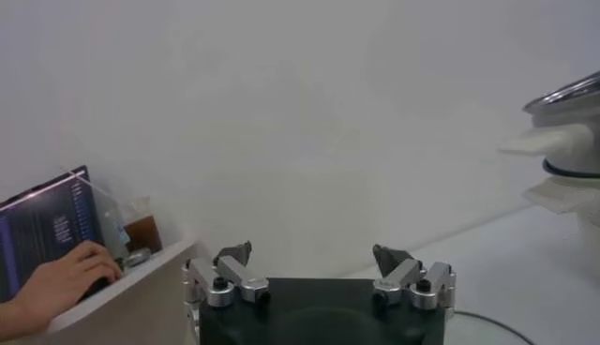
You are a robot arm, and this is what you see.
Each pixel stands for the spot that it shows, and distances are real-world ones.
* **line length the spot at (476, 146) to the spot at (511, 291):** 0.307 metres
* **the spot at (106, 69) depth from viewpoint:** 0.717 metres
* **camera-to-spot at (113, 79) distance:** 0.717 metres
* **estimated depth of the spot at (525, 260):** 0.460 metres
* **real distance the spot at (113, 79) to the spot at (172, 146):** 0.211 metres
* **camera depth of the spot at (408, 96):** 0.627 metres
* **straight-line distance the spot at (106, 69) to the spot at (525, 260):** 0.916 metres
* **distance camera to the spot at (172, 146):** 0.715 metres
